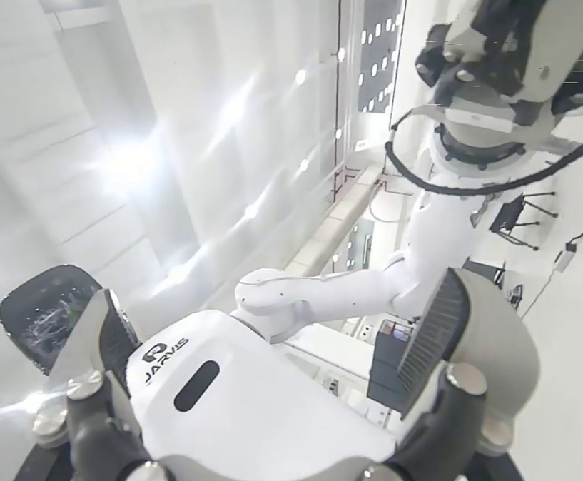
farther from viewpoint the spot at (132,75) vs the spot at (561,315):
The spot at (132,75).
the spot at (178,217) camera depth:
5.1 m.
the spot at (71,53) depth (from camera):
3.7 m.
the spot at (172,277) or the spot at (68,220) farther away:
The spot at (172,277).
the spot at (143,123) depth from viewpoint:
4.5 m.
